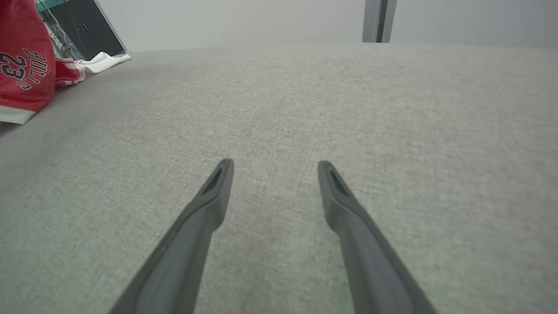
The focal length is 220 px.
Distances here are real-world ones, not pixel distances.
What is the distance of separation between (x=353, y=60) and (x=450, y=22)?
0.39 m

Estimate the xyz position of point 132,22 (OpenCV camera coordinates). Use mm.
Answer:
(-553, -504, 794)

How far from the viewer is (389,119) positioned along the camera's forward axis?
0.487ft

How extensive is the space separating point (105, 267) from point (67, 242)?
0.04 m

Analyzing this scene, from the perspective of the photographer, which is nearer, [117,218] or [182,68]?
[117,218]

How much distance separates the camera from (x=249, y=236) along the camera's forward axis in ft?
0.35

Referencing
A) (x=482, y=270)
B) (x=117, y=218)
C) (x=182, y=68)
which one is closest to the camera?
(x=482, y=270)

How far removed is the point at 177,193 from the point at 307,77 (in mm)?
157

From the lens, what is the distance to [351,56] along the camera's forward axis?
23.9cm

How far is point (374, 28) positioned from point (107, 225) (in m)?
0.60

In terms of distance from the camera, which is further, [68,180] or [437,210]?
[68,180]

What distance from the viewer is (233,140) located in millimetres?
160

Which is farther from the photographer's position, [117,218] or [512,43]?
[512,43]

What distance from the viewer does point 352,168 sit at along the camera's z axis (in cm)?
12.5

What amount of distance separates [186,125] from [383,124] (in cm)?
15.6

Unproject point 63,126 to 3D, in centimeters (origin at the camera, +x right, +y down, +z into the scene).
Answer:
(-24.4, -3.1, 23.5)

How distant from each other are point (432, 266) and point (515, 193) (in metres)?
0.06

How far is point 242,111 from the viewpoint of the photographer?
18.5 cm

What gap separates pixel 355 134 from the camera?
0.14 meters

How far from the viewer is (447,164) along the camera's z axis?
11.6cm

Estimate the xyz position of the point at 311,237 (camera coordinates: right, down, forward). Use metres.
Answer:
(0.016, 0.040, 0.102)

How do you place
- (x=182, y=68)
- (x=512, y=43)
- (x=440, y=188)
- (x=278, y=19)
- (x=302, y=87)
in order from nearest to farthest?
(x=440, y=188) → (x=302, y=87) → (x=182, y=68) → (x=512, y=43) → (x=278, y=19)

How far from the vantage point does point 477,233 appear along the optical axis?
0.297ft
